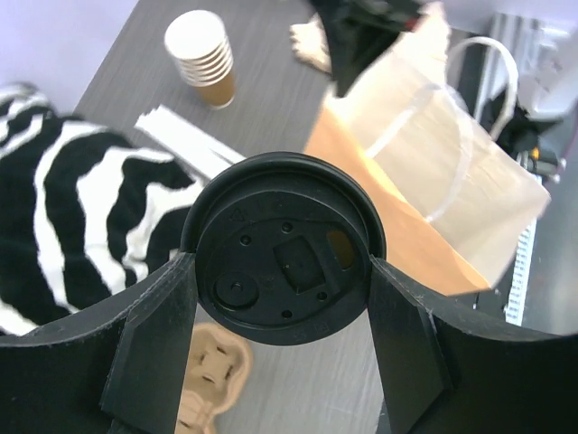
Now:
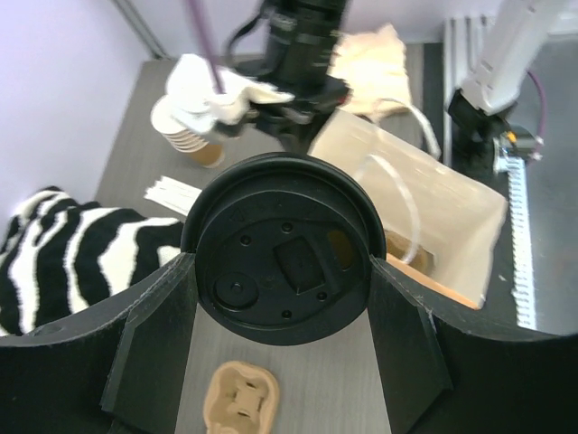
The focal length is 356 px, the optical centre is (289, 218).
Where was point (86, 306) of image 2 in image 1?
[53, 233]
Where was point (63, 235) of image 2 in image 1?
[36, 145]
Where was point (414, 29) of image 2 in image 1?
[463, 15]
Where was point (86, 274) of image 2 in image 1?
[58, 196]
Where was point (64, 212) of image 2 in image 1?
[40, 118]
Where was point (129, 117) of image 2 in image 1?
[131, 29]
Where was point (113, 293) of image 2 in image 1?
[88, 224]
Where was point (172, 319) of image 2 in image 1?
on the gripper
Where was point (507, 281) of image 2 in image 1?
[500, 296]
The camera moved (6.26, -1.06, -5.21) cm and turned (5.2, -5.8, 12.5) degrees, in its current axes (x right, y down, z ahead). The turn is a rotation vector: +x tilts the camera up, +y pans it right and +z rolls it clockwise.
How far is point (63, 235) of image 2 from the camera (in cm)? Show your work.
Same point in image 1: (36, 145)
Lens distortion: small
With the camera's turn undone = (36, 145) rotated by (-5.2, 5.8, -12.5) degrees = (83, 230)
Parallax in x = 83 - 63 = 20 px
Pixels from centre = 83 - 289 = -206 px
Depth = (focal length × move right - pixels from centre × move ahead) / parallax = (356 × 6.26 - (-206) × (-5.21)) / 20 = (2228.56 - 1073.26) / 20 = 1155.3 / 20 = 57.8 cm
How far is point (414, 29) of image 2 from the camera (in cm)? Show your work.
Same point in image 1: (463, 15)
Lens distortion: small
With the camera's turn undone = (463, 15) rotated by (-5.2, 5.8, -12.5) degrees = (454, 11)
Parallax in x = 454 - 414 = 40 px
Pixels from centre = 454 - 289 = 165 px
Depth = (focal length × move right - pixels from centre × move ahead) / parallax = (356 × 6.26 - 165 × (-5.21)) / 40 = (2228.56 - (-859.65)) / 40 = 3088.21 / 40 = 77.2 cm
